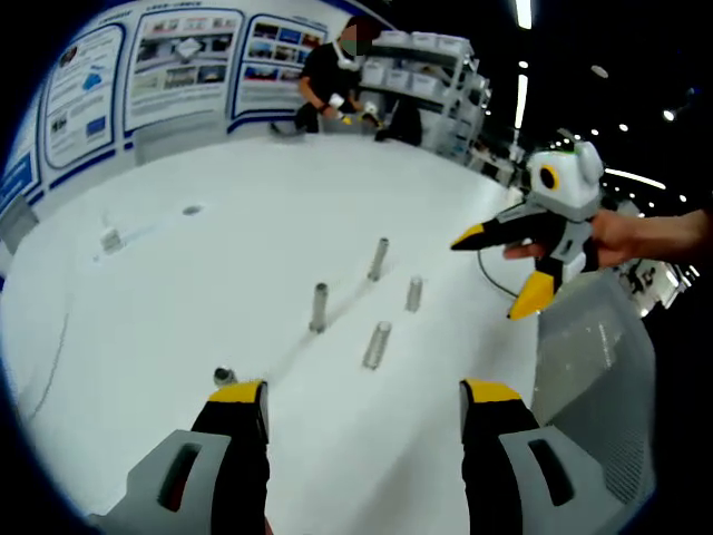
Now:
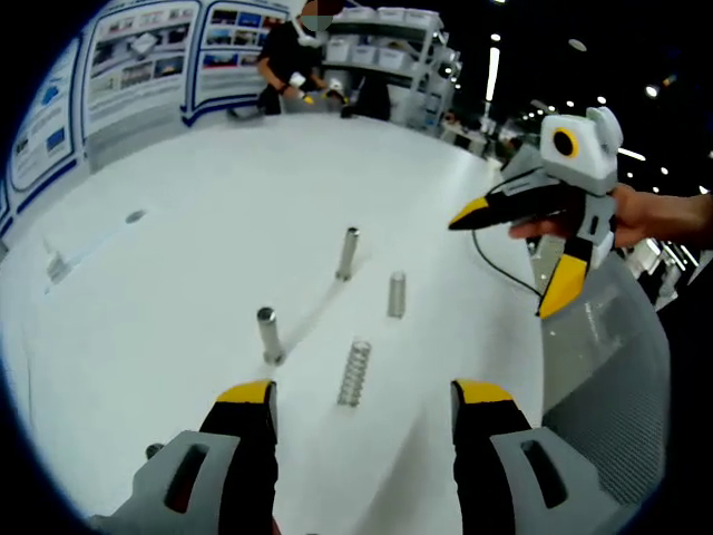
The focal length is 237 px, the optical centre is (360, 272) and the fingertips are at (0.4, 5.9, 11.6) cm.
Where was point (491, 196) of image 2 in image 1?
[487, 223]
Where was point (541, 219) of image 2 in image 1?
[530, 240]
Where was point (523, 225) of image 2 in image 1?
[514, 248]
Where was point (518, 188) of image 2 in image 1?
[511, 216]
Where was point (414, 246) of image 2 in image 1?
[431, 260]
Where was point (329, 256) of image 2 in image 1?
[362, 259]
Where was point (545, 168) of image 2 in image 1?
[535, 199]
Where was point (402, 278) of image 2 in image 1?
[419, 282]
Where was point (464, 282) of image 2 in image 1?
[467, 292]
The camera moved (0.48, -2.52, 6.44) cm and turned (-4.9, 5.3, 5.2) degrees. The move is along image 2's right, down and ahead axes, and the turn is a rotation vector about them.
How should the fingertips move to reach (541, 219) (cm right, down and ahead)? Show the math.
Same point in image 1: (530, 240)
Lens distortion: too large to triangulate
Depth by eye ≈ 18.1 cm
Right of the camera ≈ 18.2 cm
Down from the camera ≈ -5.4 cm
From the fingertips = (right, down, depth) - fingertips = (18.2, -5.4, 18.1) - (0.4, 5.9, 11.6) = (17.8, -11.3, 6.5) cm
Would closing now pinch that exact spot? no
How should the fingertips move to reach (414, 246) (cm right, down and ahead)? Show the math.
Same point in image 1: (431, 260)
Lens distortion: too large to triangulate
Depth by eye ≈ 31.6 cm
Right of the camera ≈ 7.5 cm
Down from the camera ≈ -3.5 cm
From the fingertips = (right, down, depth) - fingertips = (7.5, -3.5, 31.6) - (0.4, 5.9, 11.6) = (7.1, -9.4, 20.0) cm
Would closing now pinch that exact spot? no
